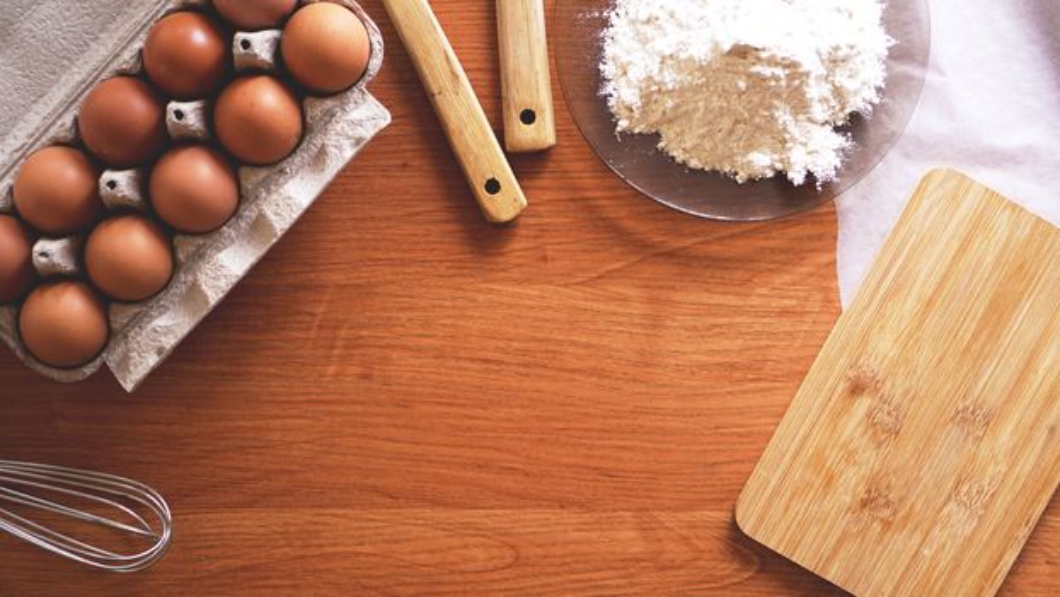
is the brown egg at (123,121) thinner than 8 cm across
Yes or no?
yes
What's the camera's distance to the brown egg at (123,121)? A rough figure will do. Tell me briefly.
Close to 82 cm.
